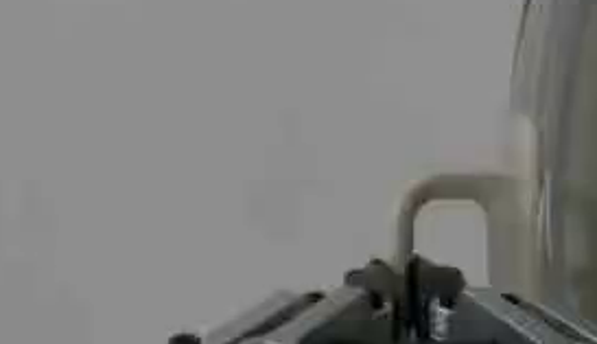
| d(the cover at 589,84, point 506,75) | 19.6 centimetres |
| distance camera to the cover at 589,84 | 31.6 centimetres |
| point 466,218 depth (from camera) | 49.5 centimetres |
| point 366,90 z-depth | 51.4 centimetres |
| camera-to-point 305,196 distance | 50.9 centimetres |
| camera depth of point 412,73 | 51.3 centimetres |
